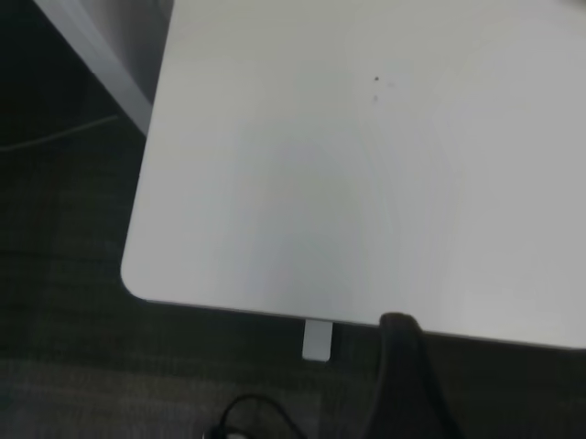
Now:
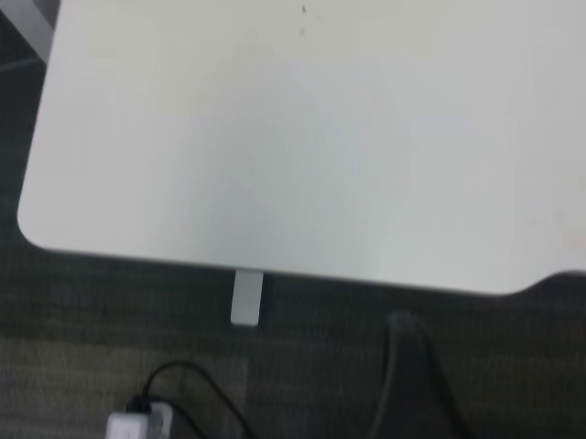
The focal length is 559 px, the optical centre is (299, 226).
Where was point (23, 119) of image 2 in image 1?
[111, 163]
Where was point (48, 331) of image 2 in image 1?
[132, 363]
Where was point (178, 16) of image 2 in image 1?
[262, 82]
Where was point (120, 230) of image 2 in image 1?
[212, 279]
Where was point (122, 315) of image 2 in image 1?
[199, 349]
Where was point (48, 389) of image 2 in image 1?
[132, 418]
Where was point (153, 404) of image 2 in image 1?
[229, 435]
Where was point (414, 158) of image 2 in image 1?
[489, 210]
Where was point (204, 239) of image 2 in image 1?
[288, 288]
